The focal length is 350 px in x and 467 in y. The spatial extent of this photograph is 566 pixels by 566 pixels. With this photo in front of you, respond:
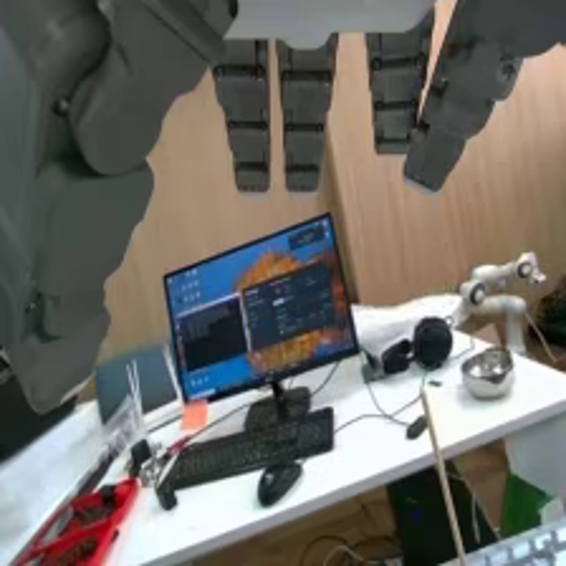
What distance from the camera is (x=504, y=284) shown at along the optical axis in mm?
2549

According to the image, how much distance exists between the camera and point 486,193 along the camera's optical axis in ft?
8.704

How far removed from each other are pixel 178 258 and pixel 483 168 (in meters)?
2.417

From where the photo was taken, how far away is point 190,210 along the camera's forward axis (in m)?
2.680

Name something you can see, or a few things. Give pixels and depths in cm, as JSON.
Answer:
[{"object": "monitor", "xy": [264, 317], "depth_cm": 103.5}, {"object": "shiny metal bowl", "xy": [488, 372], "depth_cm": 75.0}]

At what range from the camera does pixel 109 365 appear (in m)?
2.588

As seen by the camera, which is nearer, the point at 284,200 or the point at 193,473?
the point at 193,473

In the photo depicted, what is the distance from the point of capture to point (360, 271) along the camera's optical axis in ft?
8.406

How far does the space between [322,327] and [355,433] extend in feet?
0.879

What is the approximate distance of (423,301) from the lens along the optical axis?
3.787 feet

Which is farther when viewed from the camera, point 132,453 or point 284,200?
point 284,200

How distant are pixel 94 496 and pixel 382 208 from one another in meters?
2.224

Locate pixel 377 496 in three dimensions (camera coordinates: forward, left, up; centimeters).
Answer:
(176.7, -46.7, -83.1)

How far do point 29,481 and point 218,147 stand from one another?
6.910 feet

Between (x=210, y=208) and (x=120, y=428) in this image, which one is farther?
(x=210, y=208)

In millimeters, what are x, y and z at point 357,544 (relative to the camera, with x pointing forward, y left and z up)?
(1546, -318, -891)

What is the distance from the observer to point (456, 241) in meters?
2.630

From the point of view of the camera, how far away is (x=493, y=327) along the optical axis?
2050 millimetres
